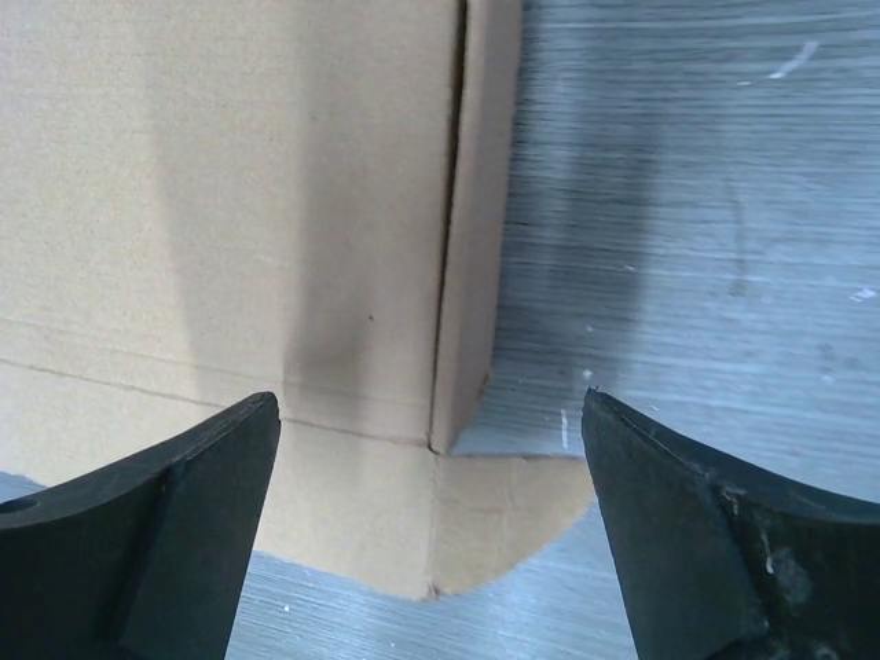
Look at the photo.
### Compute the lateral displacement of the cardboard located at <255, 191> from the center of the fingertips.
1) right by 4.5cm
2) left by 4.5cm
2

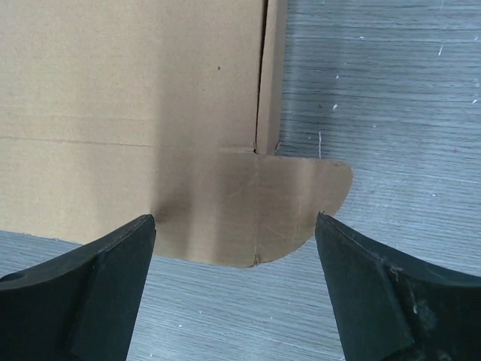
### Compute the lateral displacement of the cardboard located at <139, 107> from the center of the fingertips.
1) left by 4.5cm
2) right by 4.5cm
1

